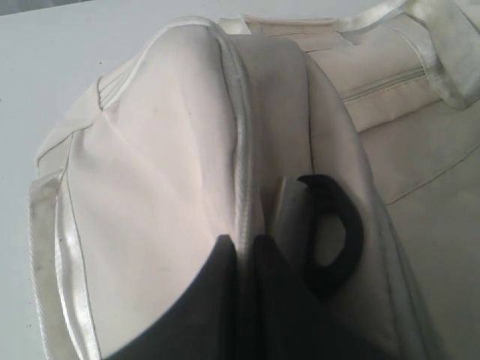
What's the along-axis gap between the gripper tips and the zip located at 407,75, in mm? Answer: 253 mm
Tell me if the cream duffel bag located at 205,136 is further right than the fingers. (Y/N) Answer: N
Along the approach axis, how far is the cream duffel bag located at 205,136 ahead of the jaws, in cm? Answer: 3 cm
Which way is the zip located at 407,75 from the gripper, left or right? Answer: right
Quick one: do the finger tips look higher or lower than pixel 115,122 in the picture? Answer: lower
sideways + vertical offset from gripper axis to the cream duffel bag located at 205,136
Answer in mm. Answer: 14 mm to the left / 33 mm up
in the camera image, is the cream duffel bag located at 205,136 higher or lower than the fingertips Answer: higher
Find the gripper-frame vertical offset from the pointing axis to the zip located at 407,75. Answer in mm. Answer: 26 mm up
